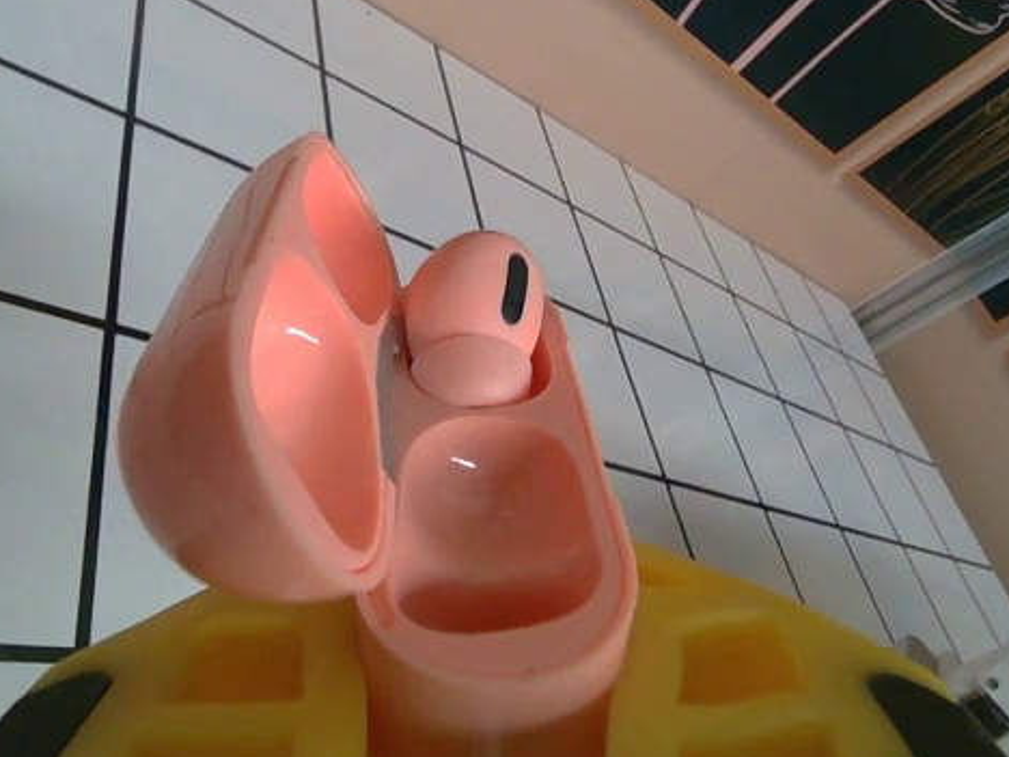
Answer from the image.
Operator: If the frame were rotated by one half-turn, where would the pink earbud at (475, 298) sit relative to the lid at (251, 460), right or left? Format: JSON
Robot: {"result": "left"}
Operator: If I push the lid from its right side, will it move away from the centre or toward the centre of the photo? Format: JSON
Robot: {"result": "away from the centre"}
